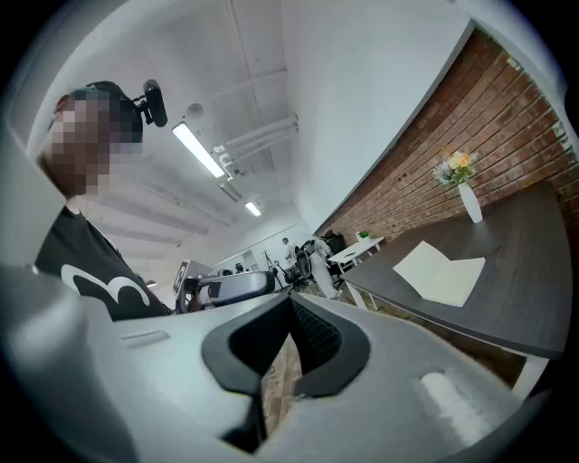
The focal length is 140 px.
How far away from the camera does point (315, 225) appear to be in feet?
12.951

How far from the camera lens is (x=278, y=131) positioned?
180.2cm

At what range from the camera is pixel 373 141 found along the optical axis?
0.845 metres

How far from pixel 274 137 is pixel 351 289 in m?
2.219

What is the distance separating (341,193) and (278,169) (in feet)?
6.550

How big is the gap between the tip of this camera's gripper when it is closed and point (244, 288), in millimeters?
64

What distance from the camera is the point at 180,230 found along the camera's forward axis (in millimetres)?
3804

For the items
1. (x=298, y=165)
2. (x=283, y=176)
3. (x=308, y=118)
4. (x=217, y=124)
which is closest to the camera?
(x=308, y=118)

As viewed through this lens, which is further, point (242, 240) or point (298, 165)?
point (242, 240)

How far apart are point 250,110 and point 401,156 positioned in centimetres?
205.6

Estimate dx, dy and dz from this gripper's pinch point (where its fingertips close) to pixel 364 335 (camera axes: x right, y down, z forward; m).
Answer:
(0.042, -0.002, -0.056)

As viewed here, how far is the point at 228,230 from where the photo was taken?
196.14 inches

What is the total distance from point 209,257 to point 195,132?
4.346 m

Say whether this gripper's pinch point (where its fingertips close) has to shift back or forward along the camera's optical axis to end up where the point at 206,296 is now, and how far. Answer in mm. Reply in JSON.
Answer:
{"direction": "forward", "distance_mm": 56}

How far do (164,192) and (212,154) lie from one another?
154.7 cm

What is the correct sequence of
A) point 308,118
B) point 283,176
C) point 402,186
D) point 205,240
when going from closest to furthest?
1. point 402,186
2. point 308,118
3. point 283,176
4. point 205,240

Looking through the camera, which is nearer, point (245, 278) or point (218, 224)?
point (245, 278)

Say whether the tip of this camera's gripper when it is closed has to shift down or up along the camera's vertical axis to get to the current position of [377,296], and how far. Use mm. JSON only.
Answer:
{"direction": "down", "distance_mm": 242}

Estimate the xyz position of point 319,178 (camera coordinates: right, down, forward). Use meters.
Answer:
(0.473, -0.817, 2.127)

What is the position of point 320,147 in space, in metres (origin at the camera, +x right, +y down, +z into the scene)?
(0.391, -1.056, 1.614)

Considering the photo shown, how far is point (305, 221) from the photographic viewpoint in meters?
4.864

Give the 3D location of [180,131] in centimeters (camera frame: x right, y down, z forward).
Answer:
(-128.6, -113.8, 114.1)

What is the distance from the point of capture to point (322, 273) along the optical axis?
2.229m

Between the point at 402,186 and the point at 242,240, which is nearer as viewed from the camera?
the point at 402,186

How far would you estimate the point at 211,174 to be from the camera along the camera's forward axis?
2620 mm

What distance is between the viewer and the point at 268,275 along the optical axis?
154 millimetres

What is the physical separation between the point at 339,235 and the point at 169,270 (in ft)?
18.057
